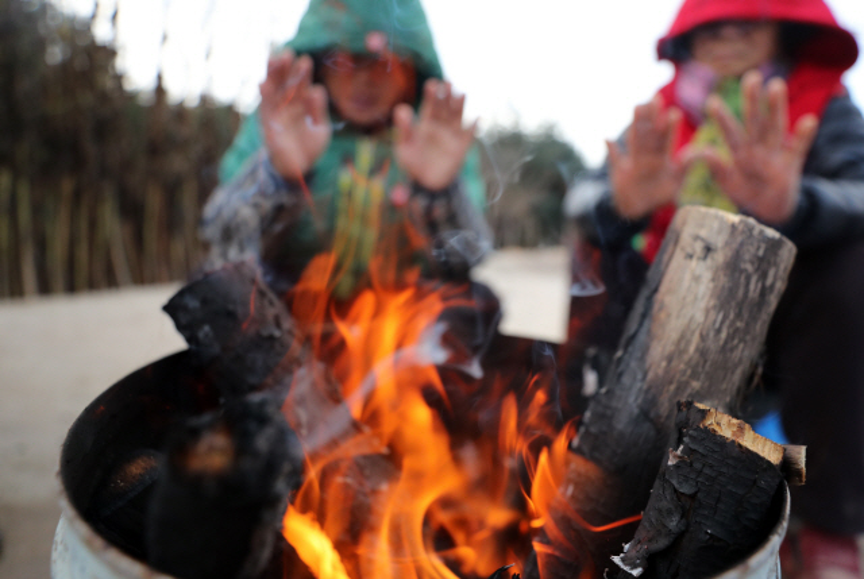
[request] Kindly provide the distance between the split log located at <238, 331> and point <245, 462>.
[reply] They're about 205 millimetres apart.
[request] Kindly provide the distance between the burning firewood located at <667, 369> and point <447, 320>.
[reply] They're about 223 millimetres apart.
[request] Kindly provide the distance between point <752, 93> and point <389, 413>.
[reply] They're about 466 millimetres apart.
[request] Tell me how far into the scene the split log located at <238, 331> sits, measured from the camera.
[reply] 475 millimetres from the camera.
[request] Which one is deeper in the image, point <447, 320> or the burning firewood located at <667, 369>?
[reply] The farther one is point <447, 320>.
